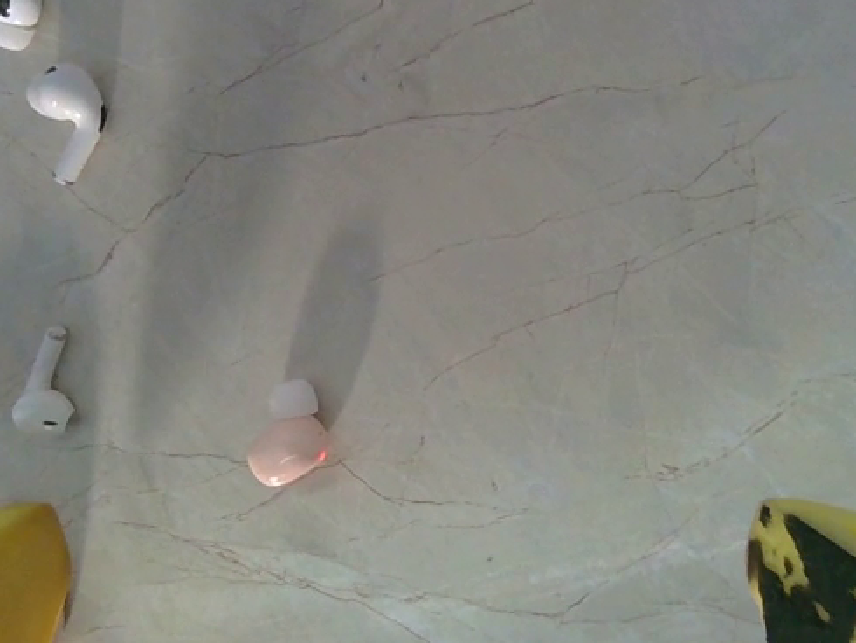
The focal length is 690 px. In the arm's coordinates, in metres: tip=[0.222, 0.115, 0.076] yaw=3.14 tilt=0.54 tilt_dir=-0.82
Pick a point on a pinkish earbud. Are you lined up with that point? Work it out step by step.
Pinkish earbud: pixel (289, 449)
Where the gripper would land: (517, 411)
Error right in the picture ≈ -0.053 m
Error up in the picture ≈ -0.011 m
Picture right, in the arm's axes = (cos(yaw), sin(yaw)) = (cos(3.14), sin(3.14)) = (-1.000, 0.002)
Picture up, in the arm's axes = (-sin(yaw), cos(yaw)) = (-0.002, -1.000)
Move = error right · picture right + error up · picture up = -0.053 · (-1.000, 0.002) + (-0.011) · (-0.002, -1.000) = (0.053, 0.011) m
Goal = tip + move = (0.222, 0.115) + (0.053, 0.011) = (0.275, 0.126) m
Distance to move = √(0.053² + 0.011²) = 0.054 m
Lined up (within 0.02 m)? 0.054 ≥ 0.02, so no
